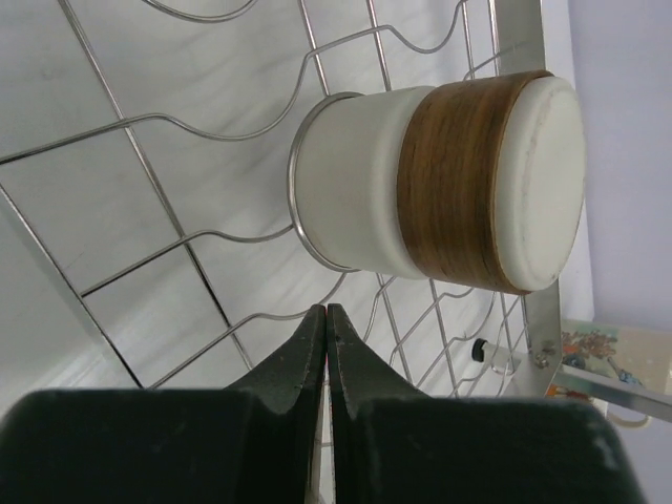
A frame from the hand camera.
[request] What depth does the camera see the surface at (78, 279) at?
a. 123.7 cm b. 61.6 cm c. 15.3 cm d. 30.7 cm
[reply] c. 15.3 cm
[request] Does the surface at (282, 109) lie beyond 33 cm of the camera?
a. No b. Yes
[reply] a. No
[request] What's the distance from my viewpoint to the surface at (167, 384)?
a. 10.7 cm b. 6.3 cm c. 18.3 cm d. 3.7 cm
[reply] c. 18.3 cm
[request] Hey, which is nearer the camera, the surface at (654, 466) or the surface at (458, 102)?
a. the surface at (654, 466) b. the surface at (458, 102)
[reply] b. the surface at (458, 102)
